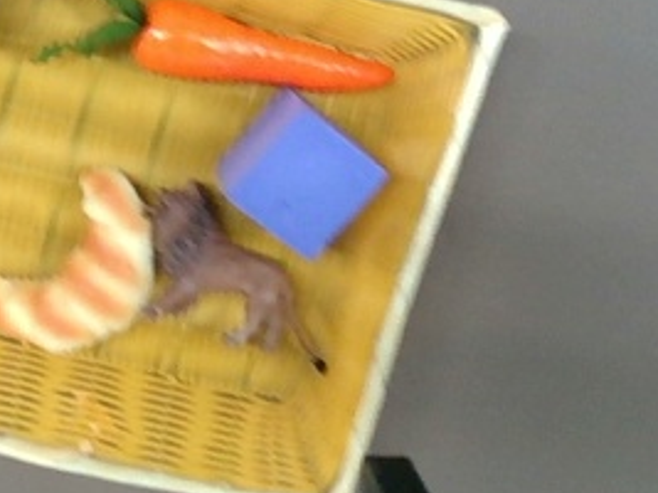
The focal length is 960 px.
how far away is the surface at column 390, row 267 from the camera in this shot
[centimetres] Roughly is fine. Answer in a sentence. In camera coordinates, the surface at column 390, row 267 has a depth of 53 cm.
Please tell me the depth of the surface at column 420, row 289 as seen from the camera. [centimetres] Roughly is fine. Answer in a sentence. Measured from the camera, the surface at column 420, row 289 is 59 cm away.
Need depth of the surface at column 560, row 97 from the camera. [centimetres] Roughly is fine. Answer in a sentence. The surface at column 560, row 97 has a depth from the camera of 57 cm.
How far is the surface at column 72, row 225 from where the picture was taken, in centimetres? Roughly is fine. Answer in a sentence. In camera coordinates, the surface at column 72, row 225 has a depth of 55 cm.
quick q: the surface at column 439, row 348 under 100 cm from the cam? Yes
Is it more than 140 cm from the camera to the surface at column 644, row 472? No
